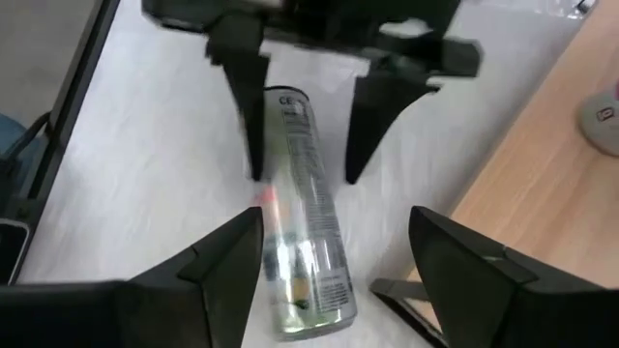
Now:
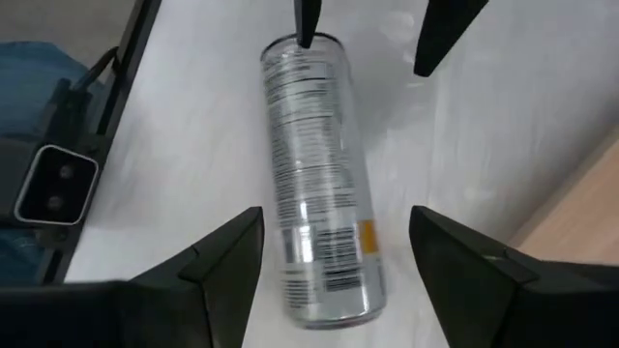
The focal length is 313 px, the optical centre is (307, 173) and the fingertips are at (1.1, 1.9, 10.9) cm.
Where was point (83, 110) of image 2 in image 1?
[12, 177]
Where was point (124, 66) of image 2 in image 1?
[57, 129]
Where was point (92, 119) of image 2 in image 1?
[22, 184]
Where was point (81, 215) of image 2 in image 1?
[11, 279]
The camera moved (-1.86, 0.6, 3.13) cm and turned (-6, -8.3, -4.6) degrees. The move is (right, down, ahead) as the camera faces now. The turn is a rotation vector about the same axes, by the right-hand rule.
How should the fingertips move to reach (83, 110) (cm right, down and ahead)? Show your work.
Match in image 1: (12, 177)
Lens distortion: small
Without the rotation = (12, 177) rotated by (6, 8.3, 4.6) degrees = (88, 126)
Shift in y = 126 - 110 = 16 px
Pixels from centre = 126 - 173 = -47 px
Depth = (focal length * move down - pixels from centre * move ahead) / shift = (313 * 0.6 - (-47) * 3.13) / 16 = (187.8 - (-147.11)) / 16 = 334.91 / 16 = 20.9 cm
Right of the camera: about -15.2 cm
Down from the camera: about -4.3 cm
From the fingertips = (right, down, depth) - fingertips = (-15.2, -4.3, 20.9) - (1.1, 1.9, 10.9) = (-16.3, -6.2, 10.0) cm
Between the fingers? no
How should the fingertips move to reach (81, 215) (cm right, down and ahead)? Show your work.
Match in image 1: (11, 279)
Lens distortion: small
Without the rotation = (11, 279) rotated by (6, 8.3, 4.6) degrees = (87, 215)
Shift in x = 87 - 81 = 6 px, too small to triangulate
Estimated depth: about 19.3 cm
Right of the camera: about -14.1 cm
Down from the camera: about 2.6 cm
From the fingertips = (right, down, depth) - fingertips = (-14.1, 2.6, 19.3) - (1.1, 1.9, 10.9) = (-15.2, 0.7, 8.4) cm
Between the fingers? no
